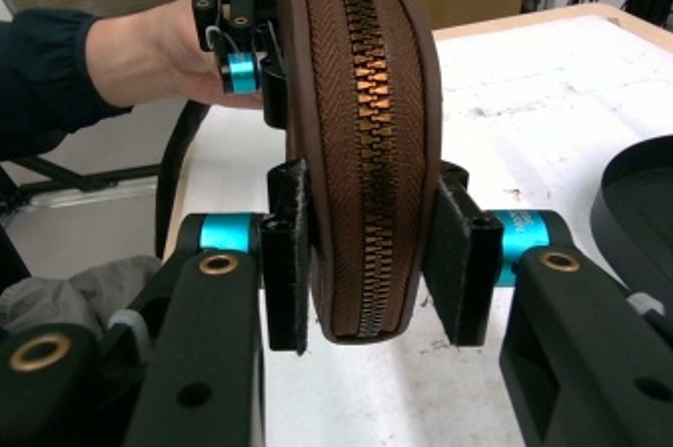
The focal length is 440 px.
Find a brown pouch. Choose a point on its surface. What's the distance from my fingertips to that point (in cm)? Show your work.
Where the fingertips would meet: pixel (363, 244), depth ~ 11.2 cm
Brown pouch: pixel (356, 34), depth ~ 8.9 cm
Ahead = object depth - fingertip depth = 8.9 - 11.2 = -2.3 cm
Right of the fingertips ~ -0.3 cm
Down from the fingertips ~ -4.4 cm
Straight-line distance = sqrt(ahead**2 + right**2 + down**2) = sqrt((-2.3)**2 + (-0.3)**2 + (-4.4)**2) = 5.0 cm
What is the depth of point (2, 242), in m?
0.491
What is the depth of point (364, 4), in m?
0.091
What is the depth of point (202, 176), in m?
0.392
